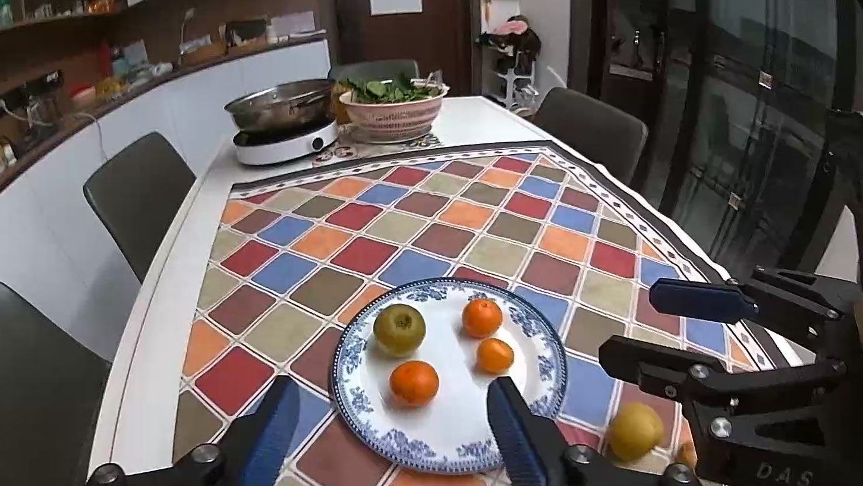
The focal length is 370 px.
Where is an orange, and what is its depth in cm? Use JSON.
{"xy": [481, 316], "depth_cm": 33.7}
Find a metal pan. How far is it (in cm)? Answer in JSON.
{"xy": [289, 106], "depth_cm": 65.1}
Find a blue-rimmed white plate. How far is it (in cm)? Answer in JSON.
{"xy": [441, 436], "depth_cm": 27.5}
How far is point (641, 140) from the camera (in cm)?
60.1
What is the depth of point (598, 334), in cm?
34.2
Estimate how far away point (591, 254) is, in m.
0.441
